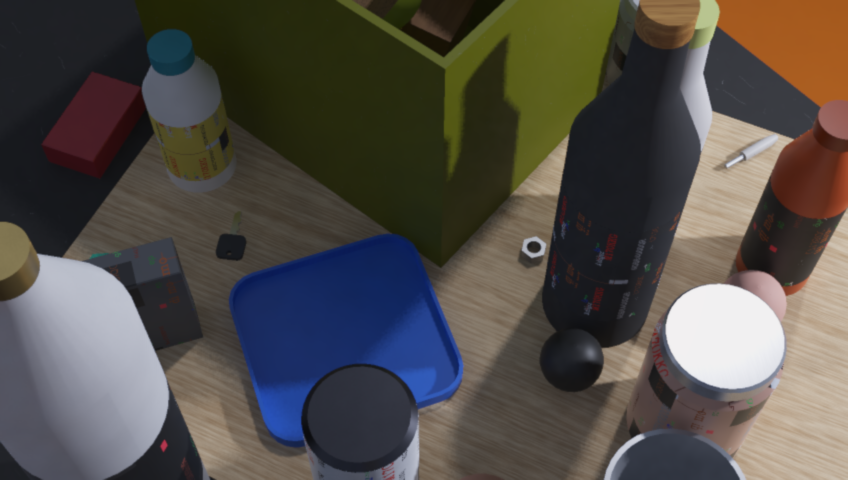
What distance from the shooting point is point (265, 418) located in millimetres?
773

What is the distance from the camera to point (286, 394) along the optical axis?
0.791 meters

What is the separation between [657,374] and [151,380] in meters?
0.291

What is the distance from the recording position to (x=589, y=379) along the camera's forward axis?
76.8 cm

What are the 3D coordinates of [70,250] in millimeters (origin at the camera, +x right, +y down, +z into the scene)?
(-258, 8, 855)

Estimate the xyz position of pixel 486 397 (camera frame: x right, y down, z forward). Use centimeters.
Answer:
(4.2, 10.7, 79.3)

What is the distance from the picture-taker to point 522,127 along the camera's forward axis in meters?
0.818

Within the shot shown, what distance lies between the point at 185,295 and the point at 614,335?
0.289 m

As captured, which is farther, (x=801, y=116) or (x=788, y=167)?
(x=801, y=116)

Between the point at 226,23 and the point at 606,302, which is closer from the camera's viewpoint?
the point at 606,302

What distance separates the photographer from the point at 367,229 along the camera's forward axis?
865 millimetres

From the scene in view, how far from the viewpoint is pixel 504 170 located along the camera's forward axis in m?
0.838

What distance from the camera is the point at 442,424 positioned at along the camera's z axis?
2.566 ft

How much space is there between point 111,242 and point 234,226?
0.297 ft

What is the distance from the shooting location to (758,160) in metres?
0.898

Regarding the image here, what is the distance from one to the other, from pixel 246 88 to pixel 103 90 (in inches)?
5.02

